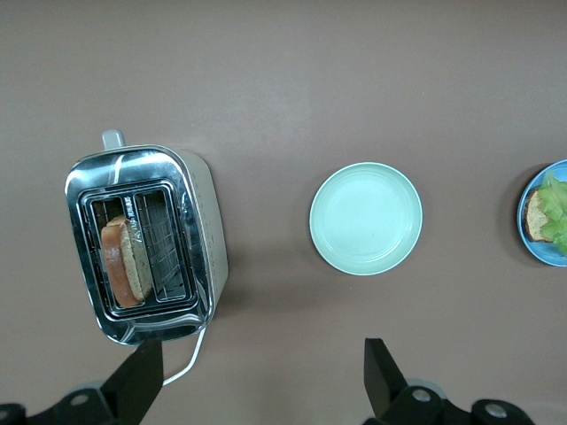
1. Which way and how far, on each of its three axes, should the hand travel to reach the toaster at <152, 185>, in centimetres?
14.9cm left, 7.7cm up and 25.1cm forward
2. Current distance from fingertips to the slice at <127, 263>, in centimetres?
28.0cm
